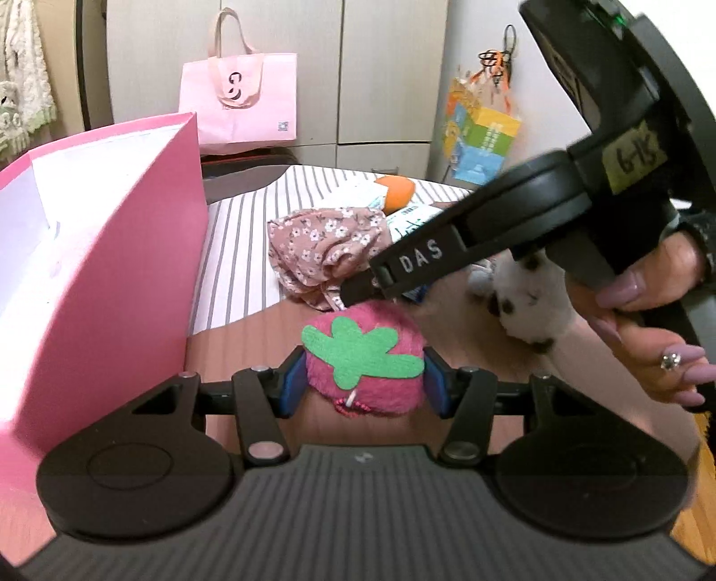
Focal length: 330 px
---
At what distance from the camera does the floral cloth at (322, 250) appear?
The floral cloth at (322, 250) has a depth from the camera of 17.9 cm.
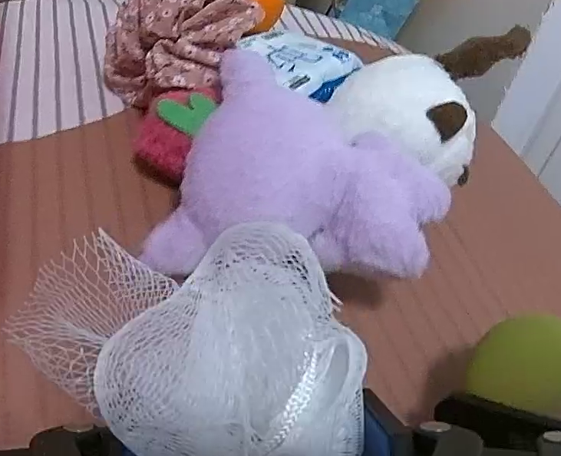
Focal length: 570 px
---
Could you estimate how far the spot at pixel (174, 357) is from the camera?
The distance from the camera to the spot at pixel (174, 357) is 10.3 cm.
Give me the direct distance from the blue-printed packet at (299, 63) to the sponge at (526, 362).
distance from the blue-printed packet at (299, 63) to the sponge at (526, 362) is roughly 24.1 cm
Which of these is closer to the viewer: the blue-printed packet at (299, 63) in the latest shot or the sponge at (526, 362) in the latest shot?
Between the sponge at (526, 362) in the latest shot and the blue-printed packet at (299, 63) in the latest shot, the nearer to the camera turns out to be the sponge.
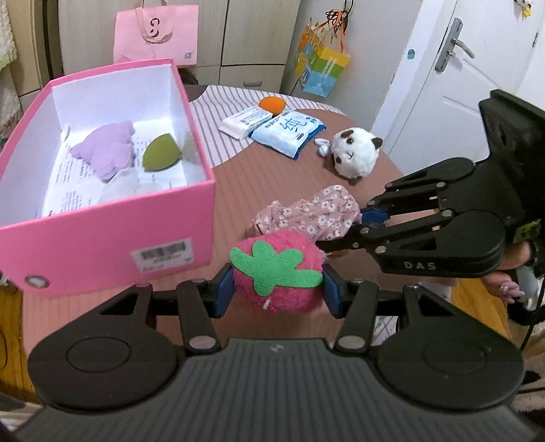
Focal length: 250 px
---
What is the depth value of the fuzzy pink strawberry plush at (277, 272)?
Along the camera's viewing axis, the fuzzy pink strawberry plush at (277, 272) is 13.9 cm out.
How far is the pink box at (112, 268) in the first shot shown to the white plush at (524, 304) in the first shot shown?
distance from the pink box at (112, 268) in the first shot shown to the white plush at (524, 304) in the first shot shown is roughly 20.6 cm
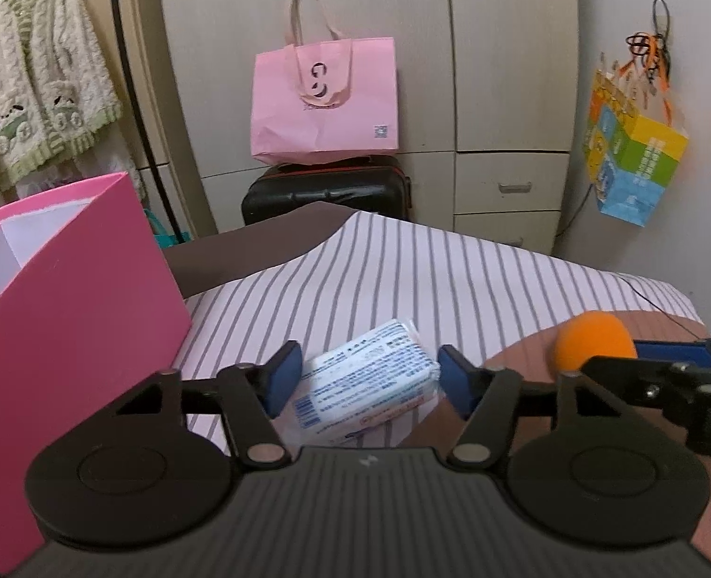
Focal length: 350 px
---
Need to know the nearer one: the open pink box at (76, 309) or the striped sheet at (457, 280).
Measured from the camera, the closer of the open pink box at (76, 309) and the striped sheet at (457, 280) is the open pink box.
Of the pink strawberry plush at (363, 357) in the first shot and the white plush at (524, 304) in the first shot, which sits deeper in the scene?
Of the pink strawberry plush at (363, 357) in the first shot and the white plush at (524, 304) in the first shot, the more distant from the viewpoint is the white plush.
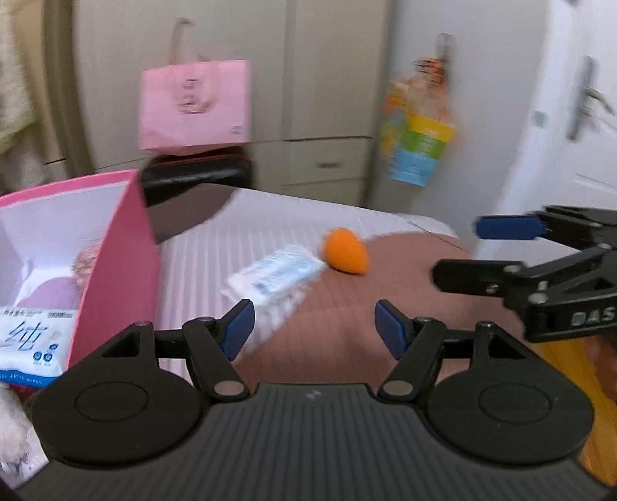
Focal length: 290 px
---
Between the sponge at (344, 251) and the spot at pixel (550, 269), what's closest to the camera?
Of the sponge at (344, 251) and the spot at pixel (550, 269), the camera is closer to the spot at pixel (550, 269).
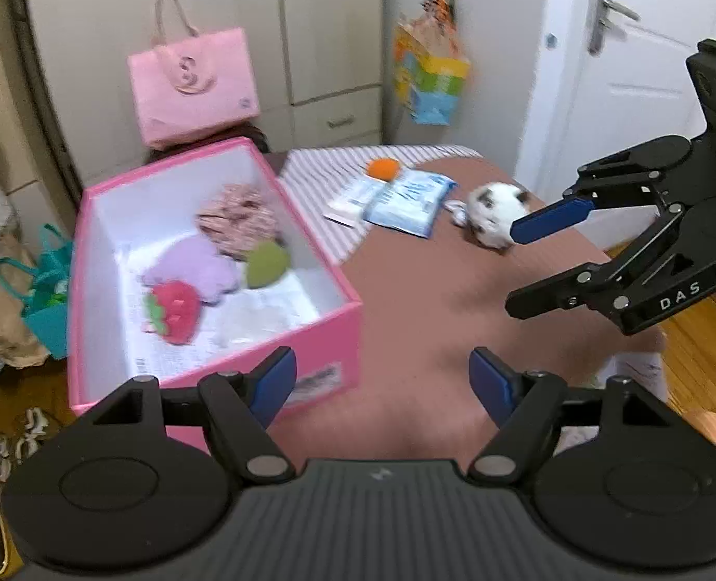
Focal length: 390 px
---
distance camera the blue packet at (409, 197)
Relative to the camera, the blue packet at (409, 197) sits at a depth of 47.4 cm.
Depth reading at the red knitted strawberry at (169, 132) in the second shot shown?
The red knitted strawberry at (169, 132) in the second shot shown lies at roughly 24.1 cm from the camera.
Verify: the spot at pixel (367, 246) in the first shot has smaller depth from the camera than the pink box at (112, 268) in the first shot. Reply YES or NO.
NO
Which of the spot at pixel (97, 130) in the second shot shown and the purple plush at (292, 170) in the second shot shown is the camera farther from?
Checking the spot at pixel (97, 130) in the second shot shown against the purple plush at (292, 170) in the second shot shown, the farther from the camera turns out to be the spot at pixel (97, 130) in the second shot shown.
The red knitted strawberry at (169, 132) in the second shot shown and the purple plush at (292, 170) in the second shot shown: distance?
A string stretched from the red knitted strawberry at (169, 132) in the second shot shown to the purple plush at (292, 170) in the second shot shown would measure 7.3 cm.
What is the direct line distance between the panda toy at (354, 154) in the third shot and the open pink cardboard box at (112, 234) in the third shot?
distance from the panda toy at (354, 154) in the third shot to the open pink cardboard box at (112, 234) in the third shot is roughly 29.2 cm
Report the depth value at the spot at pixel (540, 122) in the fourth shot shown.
From the lens, the spot at pixel (540, 122) in the fourth shot shown is about 73.9 cm away.
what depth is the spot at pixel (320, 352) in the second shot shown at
From where the picture was taken, the spot at pixel (320, 352) in the second shot shown is about 11.8 cm away.
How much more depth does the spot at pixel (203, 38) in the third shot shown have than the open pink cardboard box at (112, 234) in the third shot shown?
The difference in camera distance, the spot at pixel (203, 38) in the third shot shown minus the open pink cardboard box at (112, 234) in the third shot shown, is 71.0 cm.
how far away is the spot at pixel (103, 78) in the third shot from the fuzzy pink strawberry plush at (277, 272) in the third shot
The Euclidean distance from the fuzzy pink strawberry plush at (277, 272) in the third shot to the spot at pixel (103, 78) in the third shot measures 36.2 cm.
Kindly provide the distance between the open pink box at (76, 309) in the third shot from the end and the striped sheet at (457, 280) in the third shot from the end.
Between the open pink box at (76, 309) in the third shot from the end and the striped sheet at (457, 280) in the third shot from the end, the distance is 22.0 cm.
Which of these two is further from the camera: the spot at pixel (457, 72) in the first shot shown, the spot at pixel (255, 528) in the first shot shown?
When the spot at pixel (457, 72) in the first shot shown and the spot at pixel (255, 528) in the first shot shown are compared by camera distance, the farther is the spot at pixel (457, 72) in the first shot shown.
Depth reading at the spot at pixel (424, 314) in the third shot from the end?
From where the picture was taken, the spot at pixel (424, 314) in the third shot from the end is about 20.5 cm away.
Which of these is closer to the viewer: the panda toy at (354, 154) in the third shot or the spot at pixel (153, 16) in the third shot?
Between the panda toy at (354, 154) in the third shot and the spot at pixel (153, 16) in the third shot, the lens is nearest to the panda toy at (354, 154) in the third shot.
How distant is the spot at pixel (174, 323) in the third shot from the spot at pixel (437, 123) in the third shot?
The distance separating the spot at pixel (437, 123) in the third shot and the spot at pixel (174, 323) in the third shot is roughly 108.1 cm.
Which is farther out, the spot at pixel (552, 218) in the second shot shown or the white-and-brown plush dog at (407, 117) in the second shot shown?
Measured from the camera, the farther of the spot at pixel (552, 218) in the second shot shown and the white-and-brown plush dog at (407, 117) in the second shot shown is the spot at pixel (552, 218) in the second shot shown.
